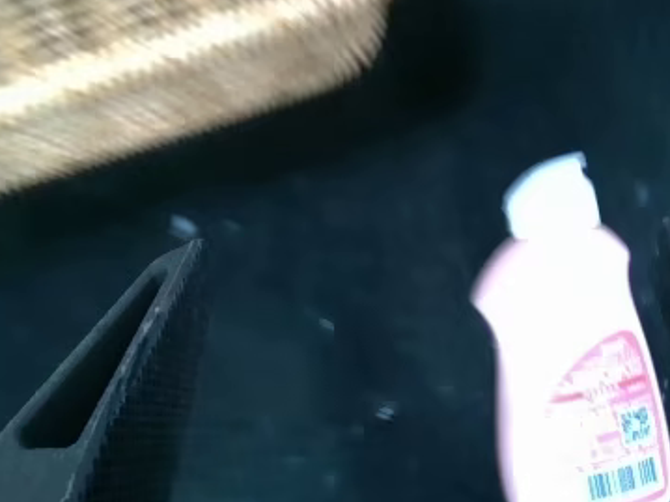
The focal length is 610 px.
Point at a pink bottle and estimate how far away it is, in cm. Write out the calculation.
Position in the image: (583, 422)
Edges: (498, 360), (641, 332)
Apparent span = √((641 - 498)² + (360 - 332)²) = 146 px
True span ≈ 4.5 cm
Distance from the camera = focal length · true span / apparent span = 610 · 4.5 / 146 = 18.8 cm
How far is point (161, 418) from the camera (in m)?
0.106
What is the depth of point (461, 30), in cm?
20.8
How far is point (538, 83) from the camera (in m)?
0.212
